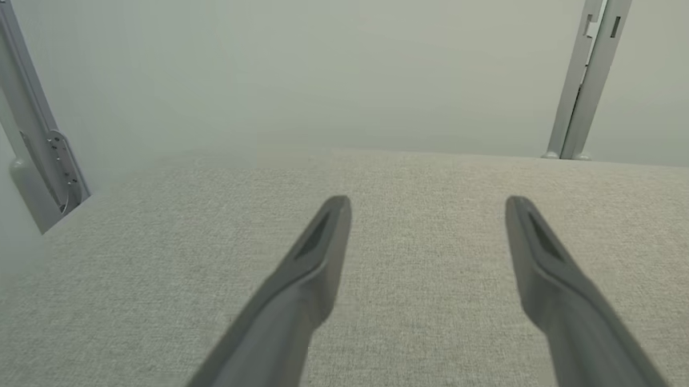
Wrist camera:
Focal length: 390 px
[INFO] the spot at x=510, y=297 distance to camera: 25.0 centimetres.
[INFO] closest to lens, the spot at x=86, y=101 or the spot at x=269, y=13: The spot at x=269, y=13.
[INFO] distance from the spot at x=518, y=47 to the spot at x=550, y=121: 16.2 centimetres.
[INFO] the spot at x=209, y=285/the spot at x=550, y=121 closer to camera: The spot at x=209, y=285.
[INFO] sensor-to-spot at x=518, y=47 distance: 63.2 centimetres.
